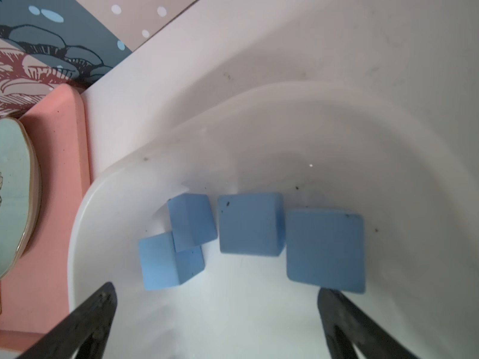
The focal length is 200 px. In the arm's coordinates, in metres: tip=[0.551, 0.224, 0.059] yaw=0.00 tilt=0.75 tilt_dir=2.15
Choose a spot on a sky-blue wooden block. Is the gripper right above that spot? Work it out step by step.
Sky-blue wooden block: pixel (168, 267)
Where the gripper would land: (246, 270)
Gap right in the image ≈ -0.039 m
Gap up in the image ≈ 0.003 m
Image right, in the arm's axes = (cos(yaw), sin(yaw)) = (cos(0.00), sin(0.00)) = (1.000, 0.000)
Image up, in the arm's axes = (-sin(yaw), cos(yaw)) = (0.000, 1.000)
Move = gap right × image right + gap up × image up = -0.039 × (1.000, 0.000) + 0.003 × (0.000, 1.000) = (-0.039, 0.003) m
Goal = tip + move = (0.551, 0.224) + (-0.039, 0.003) = (0.512, 0.227) m
Length of the move = √((-0.039)² + 0.003²) = 0.039 m
Lined up (within 0.02 m)? 0.039 ≥ 0.02, so no
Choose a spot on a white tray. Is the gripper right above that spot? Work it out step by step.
White tray: pixel (433, 243)
Where the gripper would land: (246, 270)
Gap right in the image ≈ 0.091 m
Gap up in the image ≈ 0.022 m
Image right, in the arm's axes = (cos(yaw), sin(yaw)) = (cos(0.00), sin(0.00)) = (1.000, 0.000)
Image up, in the arm's axes = (-sin(yaw), cos(yaw)) = (0.000, 1.000)
Move = gap right × image right + gap up × image up = 0.091 × (1.000, 0.000) + 0.022 × (0.000, 1.000) = (0.091, 0.022) m
Goal = tip + move = (0.551, 0.224) + (0.091, 0.022) = (0.642, 0.246) m
Length of the move = √(0.091² + 0.022²) = 0.094 m
Lined up (within 0.02 m)? 0.094 ≥ 0.02, so no
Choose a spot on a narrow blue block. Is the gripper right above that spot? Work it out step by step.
Narrow blue block: pixel (325, 233)
Where the gripper would land: (246, 270)
Gap right in the image ≈ 0.047 m
Gap up in the image ≈ 0.026 m
Image right, in the arm's axes = (cos(yaw), sin(yaw)) = (cos(0.00), sin(0.00)) = (1.000, 0.000)
Image up, in the arm's axes = (-sin(yaw), cos(yaw)) = (0.000, 1.000)
Move = gap right × image right + gap up × image up = 0.047 × (1.000, 0.000) + 0.026 × (0.000, 1.000) = (0.047, 0.026) m
Goal = tip + move = (0.551, 0.224) + (0.047, 0.026) = (0.598, 0.250) m
Length of the move = √(0.047² + 0.026²) = 0.054 m
Lined up (within 0.02 m)? 0.054 ≥ 0.02, so no
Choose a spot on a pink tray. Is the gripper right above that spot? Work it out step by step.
Pink tray: pixel (34, 286)
Where the gripper would land: (246, 270)
Gap right in the image ≈ -0.274 m
Gap up in the image ≈ -0.053 m
Image right, in the arm's axes = (cos(yaw), sin(yaw)) = (cos(0.00), sin(0.00)) = (1.000, 0.000)
Image up, in the arm's axes = (-sin(yaw), cos(yaw)) = (0.000, 1.000)
Move = gap right × image right + gap up × image up = -0.274 × (1.000, 0.000) + (-0.053) × (0.000, 1.000) = (-0.274, -0.053) m
Goal = tip + move = (0.551, 0.224) + (-0.274, -0.053) = (0.277, 0.171) m
Length of the move = √((-0.274)² + (-0.053)²) = 0.279 m
Lined up (within 0.02 m)? 0.279 ≥ 0.02, so no
